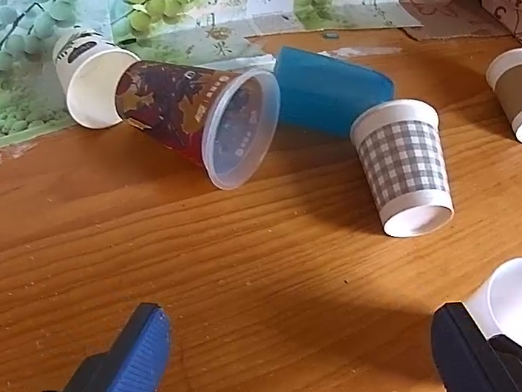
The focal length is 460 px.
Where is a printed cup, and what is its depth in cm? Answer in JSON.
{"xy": [395, 137], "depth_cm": 31.9}
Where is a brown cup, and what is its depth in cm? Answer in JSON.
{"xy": [518, 77], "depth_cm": 41.3}
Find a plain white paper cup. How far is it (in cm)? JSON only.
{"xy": [92, 66], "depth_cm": 32.0}
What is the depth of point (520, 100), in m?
0.409
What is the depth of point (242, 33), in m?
0.471
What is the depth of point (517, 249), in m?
0.348
